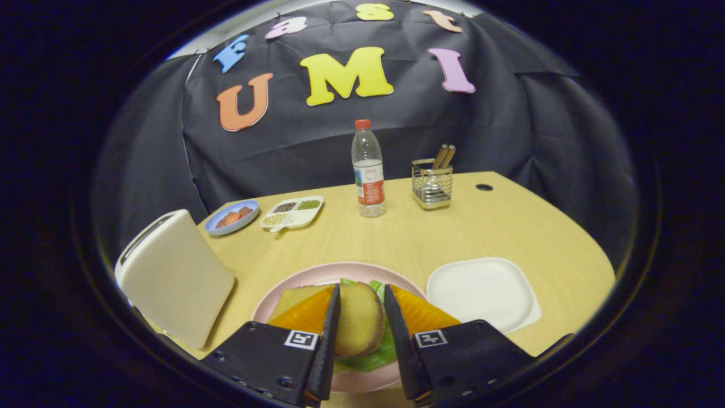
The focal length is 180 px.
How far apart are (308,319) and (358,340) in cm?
3.6

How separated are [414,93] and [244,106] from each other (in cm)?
74.7

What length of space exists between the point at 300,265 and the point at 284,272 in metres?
0.032

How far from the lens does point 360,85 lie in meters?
0.569

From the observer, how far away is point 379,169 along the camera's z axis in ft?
1.205

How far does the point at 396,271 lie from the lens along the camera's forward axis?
0.253 meters

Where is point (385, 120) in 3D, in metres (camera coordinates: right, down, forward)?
(0.069, -0.385, 0.635)

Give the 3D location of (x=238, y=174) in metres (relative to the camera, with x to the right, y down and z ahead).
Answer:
(-0.594, -0.171, 0.669)

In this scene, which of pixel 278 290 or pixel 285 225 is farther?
pixel 285 225

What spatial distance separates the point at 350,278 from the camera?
22.6cm

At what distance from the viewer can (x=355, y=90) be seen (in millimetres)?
582

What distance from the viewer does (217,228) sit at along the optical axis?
15.79 inches

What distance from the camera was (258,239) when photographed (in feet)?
1.176

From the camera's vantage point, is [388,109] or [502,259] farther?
[388,109]

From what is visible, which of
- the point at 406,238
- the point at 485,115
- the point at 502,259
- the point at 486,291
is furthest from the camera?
the point at 485,115

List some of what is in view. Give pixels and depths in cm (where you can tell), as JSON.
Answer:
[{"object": "leafy greens", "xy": [374, 355]}, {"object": "wooden table", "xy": [453, 232], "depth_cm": 31.8}, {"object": "blue dish", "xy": [232, 217], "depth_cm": 43.9}, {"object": "wire holder", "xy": [432, 184]}, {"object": "white square tray", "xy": [481, 292], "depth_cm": 17.9}, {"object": "clear water bottle", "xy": [367, 170]}]

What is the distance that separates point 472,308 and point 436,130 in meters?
0.722

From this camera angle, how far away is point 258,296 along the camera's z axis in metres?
0.211
